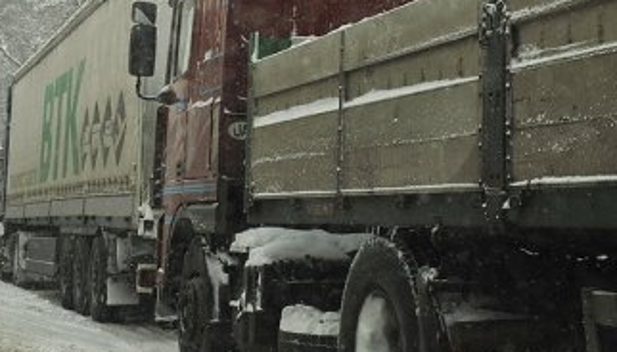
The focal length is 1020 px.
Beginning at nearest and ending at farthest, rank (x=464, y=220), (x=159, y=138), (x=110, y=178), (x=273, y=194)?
1. (x=464, y=220)
2. (x=273, y=194)
3. (x=159, y=138)
4. (x=110, y=178)

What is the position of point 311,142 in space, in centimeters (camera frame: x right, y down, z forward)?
(2, -20, 608)

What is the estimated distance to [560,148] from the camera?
360 centimetres

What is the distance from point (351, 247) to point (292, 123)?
85 centimetres

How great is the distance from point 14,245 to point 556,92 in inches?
783

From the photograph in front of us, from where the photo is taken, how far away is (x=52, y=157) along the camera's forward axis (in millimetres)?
17635

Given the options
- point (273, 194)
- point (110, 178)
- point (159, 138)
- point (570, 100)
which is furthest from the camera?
point (110, 178)

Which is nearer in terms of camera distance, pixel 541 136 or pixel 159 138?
pixel 541 136

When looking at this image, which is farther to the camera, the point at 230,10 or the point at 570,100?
the point at 230,10

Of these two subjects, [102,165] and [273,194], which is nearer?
[273,194]

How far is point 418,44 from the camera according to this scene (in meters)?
4.78

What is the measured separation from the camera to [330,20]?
748 centimetres

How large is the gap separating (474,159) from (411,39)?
87 centimetres

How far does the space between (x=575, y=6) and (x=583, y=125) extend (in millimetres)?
437

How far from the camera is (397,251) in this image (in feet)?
16.6

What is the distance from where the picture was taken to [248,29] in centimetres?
745

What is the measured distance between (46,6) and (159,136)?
56.9 metres

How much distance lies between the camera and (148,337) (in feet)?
40.2

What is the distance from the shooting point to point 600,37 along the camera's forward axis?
3.40 meters

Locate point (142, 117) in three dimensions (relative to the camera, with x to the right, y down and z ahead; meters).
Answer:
(-1.86, -0.66, 11.65)

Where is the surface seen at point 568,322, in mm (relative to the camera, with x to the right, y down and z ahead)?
(1099, 622, 4294)

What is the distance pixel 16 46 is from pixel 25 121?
188 feet

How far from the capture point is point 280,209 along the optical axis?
669 cm
